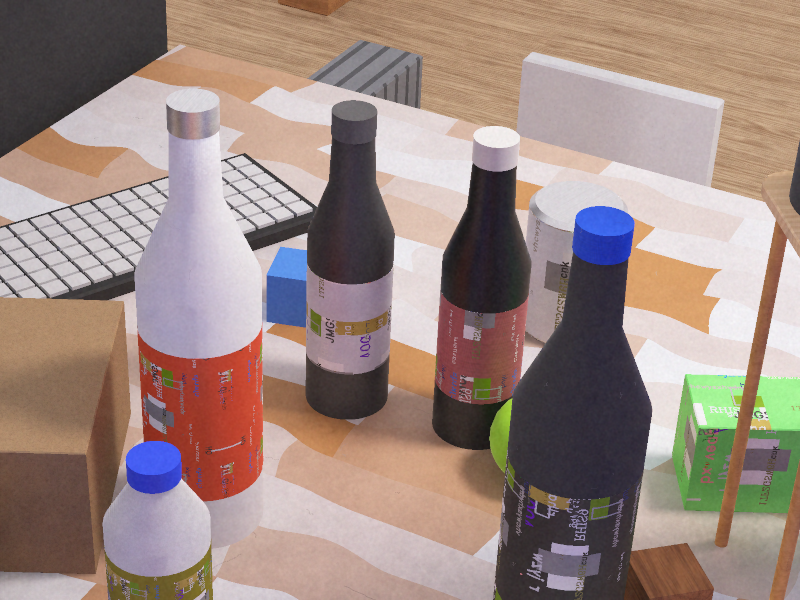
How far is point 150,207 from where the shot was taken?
1.399 m

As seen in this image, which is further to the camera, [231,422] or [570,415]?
[231,422]

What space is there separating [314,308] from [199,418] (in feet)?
0.547

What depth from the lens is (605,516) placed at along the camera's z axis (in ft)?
2.953

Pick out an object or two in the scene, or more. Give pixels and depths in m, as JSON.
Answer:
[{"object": "bottle", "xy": [482, 298], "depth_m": 1.094}]

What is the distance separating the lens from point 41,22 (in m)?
1.526

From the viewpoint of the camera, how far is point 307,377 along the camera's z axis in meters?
1.191

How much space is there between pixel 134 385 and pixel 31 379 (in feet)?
0.548

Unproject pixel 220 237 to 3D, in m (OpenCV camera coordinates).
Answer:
(-0.104, -0.036, 0.964)

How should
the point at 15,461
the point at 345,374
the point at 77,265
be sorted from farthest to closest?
the point at 77,265
the point at 345,374
the point at 15,461

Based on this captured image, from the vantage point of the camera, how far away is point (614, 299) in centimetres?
85.0

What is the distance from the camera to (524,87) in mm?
2664

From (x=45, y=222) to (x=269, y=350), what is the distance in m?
0.245

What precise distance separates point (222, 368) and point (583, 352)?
24.1 cm

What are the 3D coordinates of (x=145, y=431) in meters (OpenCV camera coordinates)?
(-0.160, 0.082, 1.041)

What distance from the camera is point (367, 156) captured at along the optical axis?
3.581 feet

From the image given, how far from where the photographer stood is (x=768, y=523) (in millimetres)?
1110

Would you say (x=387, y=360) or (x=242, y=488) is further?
(x=387, y=360)
